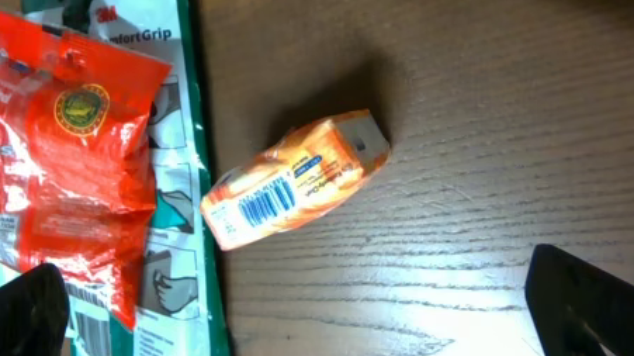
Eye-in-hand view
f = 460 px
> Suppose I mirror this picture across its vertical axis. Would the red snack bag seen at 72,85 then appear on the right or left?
Right.
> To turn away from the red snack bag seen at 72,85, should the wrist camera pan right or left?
Right.
